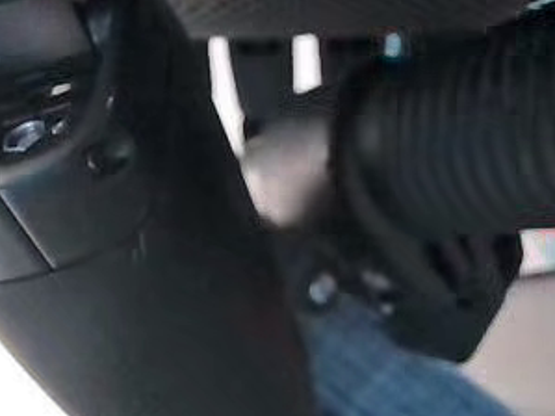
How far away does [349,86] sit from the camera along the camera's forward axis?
8.4 centimetres

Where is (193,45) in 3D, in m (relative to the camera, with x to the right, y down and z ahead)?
(-0.010, -0.020, 0.070)

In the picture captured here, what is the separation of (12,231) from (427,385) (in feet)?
0.323

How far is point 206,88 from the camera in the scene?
0.233ft

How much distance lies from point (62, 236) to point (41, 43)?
0.064 ft

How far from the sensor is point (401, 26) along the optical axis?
2.80 inches

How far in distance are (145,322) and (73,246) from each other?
0.014 meters

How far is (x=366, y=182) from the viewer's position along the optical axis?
3.21 inches

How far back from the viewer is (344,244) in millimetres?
88

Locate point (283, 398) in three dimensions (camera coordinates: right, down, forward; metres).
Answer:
(0.001, 0.029, 0.085)

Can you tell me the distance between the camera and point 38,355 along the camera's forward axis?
2.90 inches

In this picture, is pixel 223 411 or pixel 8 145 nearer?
pixel 8 145

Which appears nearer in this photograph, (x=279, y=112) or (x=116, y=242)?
(x=116, y=242)

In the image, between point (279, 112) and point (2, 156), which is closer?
point (2, 156)

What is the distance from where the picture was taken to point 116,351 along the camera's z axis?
0.071 metres

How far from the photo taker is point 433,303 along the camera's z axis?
9.4 cm

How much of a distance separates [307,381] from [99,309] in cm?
3.8

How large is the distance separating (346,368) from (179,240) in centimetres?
6.7

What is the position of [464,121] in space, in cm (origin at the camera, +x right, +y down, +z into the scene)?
(2.2, -1.0, 6.9)

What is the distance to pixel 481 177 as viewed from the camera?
2.75 inches
